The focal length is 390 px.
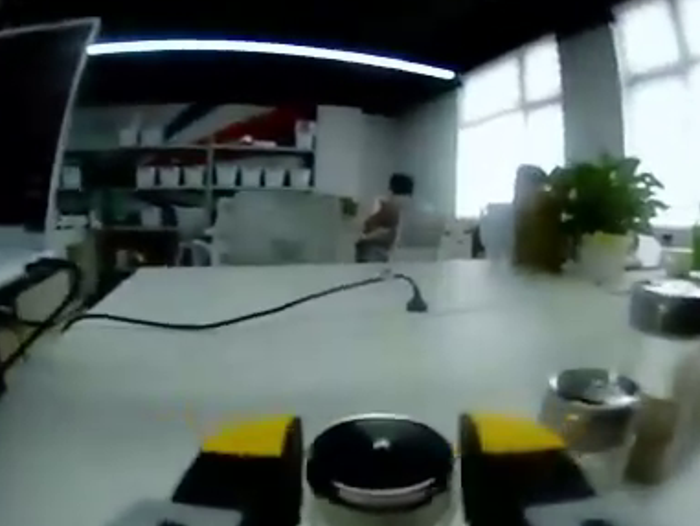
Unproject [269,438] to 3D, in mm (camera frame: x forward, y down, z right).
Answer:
(100, 50, -24)

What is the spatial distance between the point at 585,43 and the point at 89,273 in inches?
197.72

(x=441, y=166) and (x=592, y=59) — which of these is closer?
(x=592, y=59)

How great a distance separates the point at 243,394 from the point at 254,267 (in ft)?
2.581

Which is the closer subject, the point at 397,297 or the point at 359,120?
the point at 397,297

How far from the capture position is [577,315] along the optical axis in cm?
56.4

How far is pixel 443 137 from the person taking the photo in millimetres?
4706

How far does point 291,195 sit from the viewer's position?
156.0cm

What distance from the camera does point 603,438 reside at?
0.112 m

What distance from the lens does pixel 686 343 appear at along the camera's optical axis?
0.141m

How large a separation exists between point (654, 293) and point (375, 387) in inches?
9.73

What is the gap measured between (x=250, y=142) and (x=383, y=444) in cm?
527.8

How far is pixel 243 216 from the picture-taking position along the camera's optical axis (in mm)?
1540

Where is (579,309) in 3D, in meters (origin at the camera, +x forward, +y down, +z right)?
(0.603, 0.089, 0.413)

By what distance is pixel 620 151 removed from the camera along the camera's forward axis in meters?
2.238

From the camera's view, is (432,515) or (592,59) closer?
(432,515)

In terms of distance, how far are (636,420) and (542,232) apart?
1.062 m

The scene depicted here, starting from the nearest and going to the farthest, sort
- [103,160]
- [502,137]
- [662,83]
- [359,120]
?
1. [662,83]
2. [502,137]
3. [103,160]
4. [359,120]

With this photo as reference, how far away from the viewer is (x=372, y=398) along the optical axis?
31.5cm

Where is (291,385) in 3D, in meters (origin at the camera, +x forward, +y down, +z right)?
(0.337, 0.111, -0.055)

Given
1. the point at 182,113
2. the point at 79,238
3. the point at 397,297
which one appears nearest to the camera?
the point at 397,297

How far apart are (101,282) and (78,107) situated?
105.17 inches

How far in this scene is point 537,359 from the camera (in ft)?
1.263
